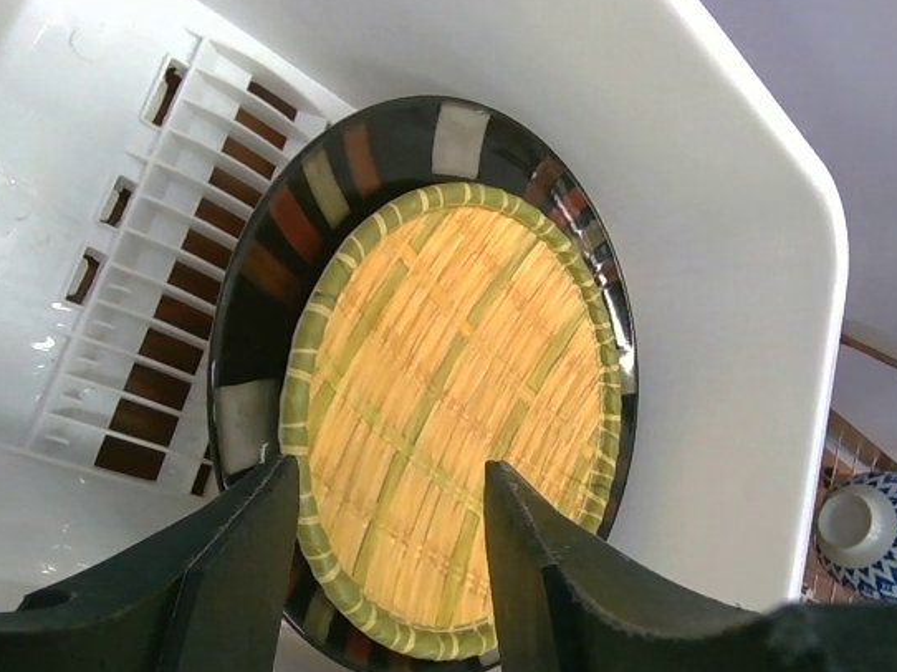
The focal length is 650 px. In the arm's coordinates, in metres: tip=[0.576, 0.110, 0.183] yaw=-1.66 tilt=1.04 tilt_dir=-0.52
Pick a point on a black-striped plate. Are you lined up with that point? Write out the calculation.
Black-striped plate: pixel (394, 148)
Going straight down, the gripper lands at: (273, 452)
Offset right in the picture ≈ 0.040 m
Offset up in the picture ≈ 0.105 m
Picture right, in the arm's axes = (cos(yaw), sin(yaw)) = (cos(-1.66), sin(-1.66)) = (-0.089, -0.996)
Picture up, in the arm's axes = (-sin(yaw), cos(yaw)) = (0.996, -0.089)
Move = offset right · picture right + offset up · picture up = 0.040 · (-0.089, -0.996) + 0.105 · (0.996, -0.089) = (0.101, -0.049) m
Goal = tip + move = (0.576, 0.110) + (0.101, -0.049) = (0.677, 0.061) m
Distance to move = √(0.101² + (-0.049)²) = 0.112 m
Lined up (within 0.02 m)? 0.112 ≥ 0.02, so no
